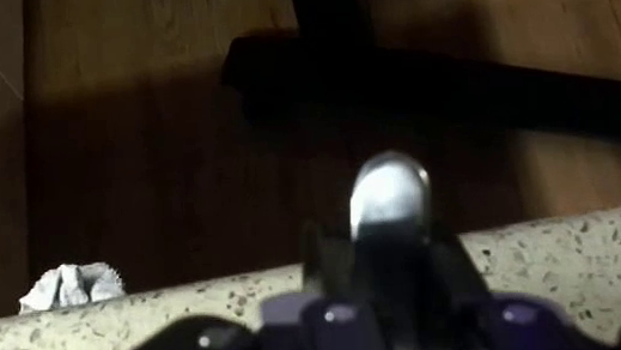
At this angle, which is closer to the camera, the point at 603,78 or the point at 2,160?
the point at 2,160

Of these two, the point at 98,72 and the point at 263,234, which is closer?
the point at 263,234

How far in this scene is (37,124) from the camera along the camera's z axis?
1312 mm

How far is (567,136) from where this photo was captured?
1.190 m

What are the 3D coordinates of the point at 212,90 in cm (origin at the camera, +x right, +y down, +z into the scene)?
(-14.9, -12.6, 131.3)

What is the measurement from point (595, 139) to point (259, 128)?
456 millimetres

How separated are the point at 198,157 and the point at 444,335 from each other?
1.131m

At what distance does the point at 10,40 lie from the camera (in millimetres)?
1241

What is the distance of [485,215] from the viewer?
3.877ft

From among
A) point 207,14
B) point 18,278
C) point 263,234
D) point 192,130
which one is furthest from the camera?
point 207,14

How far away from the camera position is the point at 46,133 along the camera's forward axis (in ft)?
4.279

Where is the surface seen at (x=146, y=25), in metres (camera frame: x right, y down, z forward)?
(-0.261, -0.235, 1.378)

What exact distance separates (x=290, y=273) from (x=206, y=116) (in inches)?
39.85

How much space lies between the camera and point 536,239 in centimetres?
29.3

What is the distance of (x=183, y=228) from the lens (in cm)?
122.0

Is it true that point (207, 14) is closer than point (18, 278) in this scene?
No

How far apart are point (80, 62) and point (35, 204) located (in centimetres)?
24.5

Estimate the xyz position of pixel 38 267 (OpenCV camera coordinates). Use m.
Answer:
(-0.386, 0.131, 1.211)

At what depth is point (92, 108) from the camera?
4.325 ft

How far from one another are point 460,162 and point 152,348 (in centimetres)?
112.3

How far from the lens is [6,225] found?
1089mm

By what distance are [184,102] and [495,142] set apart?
1.481ft

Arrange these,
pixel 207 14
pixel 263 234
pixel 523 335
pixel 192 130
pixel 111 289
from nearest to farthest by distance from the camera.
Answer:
pixel 523 335
pixel 111 289
pixel 263 234
pixel 192 130
pixel 207 14
